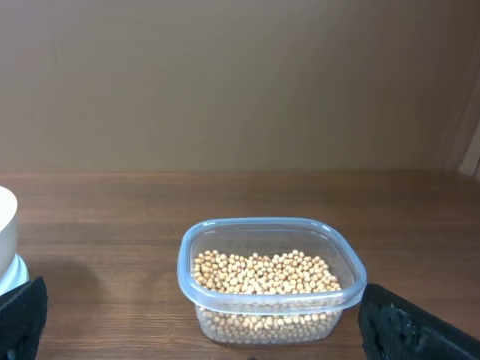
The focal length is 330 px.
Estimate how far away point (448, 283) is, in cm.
36.3
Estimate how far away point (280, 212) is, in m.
0.500
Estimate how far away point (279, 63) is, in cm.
55.8
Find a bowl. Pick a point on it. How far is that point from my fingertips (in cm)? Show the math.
Where the fingertips would meet: pixel (203, 298), depth: about 9.5 cm
Bowl: pixel (290, 318), depth: about 26.3 cm
Ahead = object depth - fingertip depth = 26.3 - 9.5 = 16.8 cm
Right of the fingertips: about 7.1 cm
Down from the fingertips: about 7.8 cm
Straight-line distance = sqrt(ahead^2 + right^2 + down^2) = sqrt(16.8^2 + 7.1^2 + 7.8^2) = 19.8 cm
